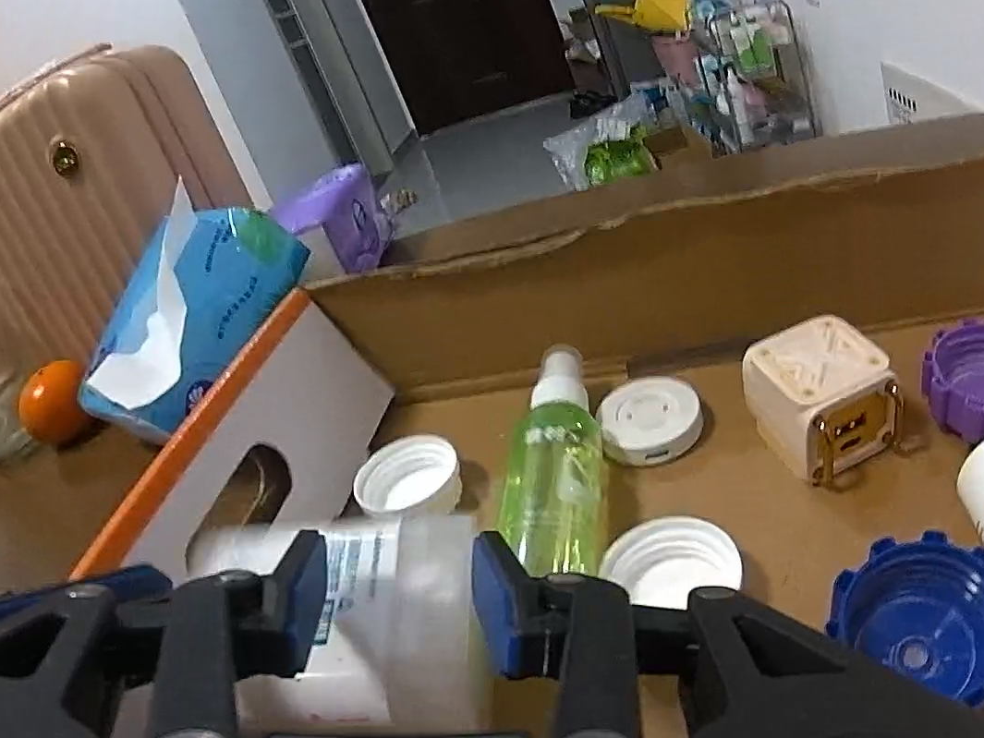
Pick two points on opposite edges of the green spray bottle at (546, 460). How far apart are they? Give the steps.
Real size ≈ 3.2 cm
Edges: (507, 460), (604, 460)
Size in pixels = 604 - 507 = 97 px
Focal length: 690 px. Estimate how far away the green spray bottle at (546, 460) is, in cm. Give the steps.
Depth = focal length * real size / size in pixels = 690 * 3.2 / 97 = 22.8 cm
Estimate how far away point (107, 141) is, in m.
0.411
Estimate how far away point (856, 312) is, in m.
0.227
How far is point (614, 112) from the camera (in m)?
2.448
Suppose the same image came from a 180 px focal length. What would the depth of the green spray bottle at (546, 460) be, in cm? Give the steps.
Depth = focal length * real size / size in pixels = 180 * 3.2 / 97 = 5.9 cm
